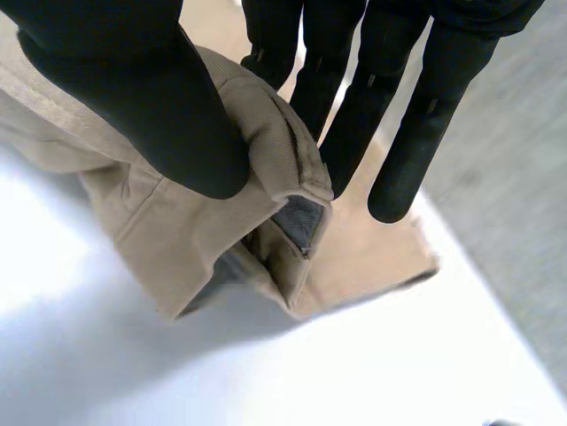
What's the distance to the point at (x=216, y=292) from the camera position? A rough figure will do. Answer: 0.29 meters
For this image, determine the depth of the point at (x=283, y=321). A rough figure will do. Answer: 0.31 meters
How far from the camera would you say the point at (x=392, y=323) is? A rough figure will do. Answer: 0.38 meters
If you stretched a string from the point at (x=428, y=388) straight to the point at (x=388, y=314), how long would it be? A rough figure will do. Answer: 0.08 meters
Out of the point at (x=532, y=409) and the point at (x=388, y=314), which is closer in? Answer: the point at (x=388, y=314)
